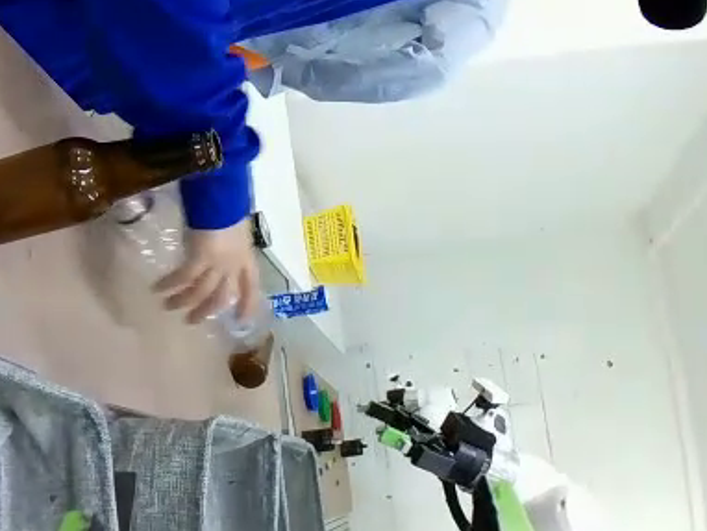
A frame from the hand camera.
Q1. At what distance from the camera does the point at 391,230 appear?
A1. approximately 3.83 metres

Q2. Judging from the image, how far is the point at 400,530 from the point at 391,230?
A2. approximately 1.68 metres

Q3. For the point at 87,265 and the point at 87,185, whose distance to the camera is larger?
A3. the point at 87,265

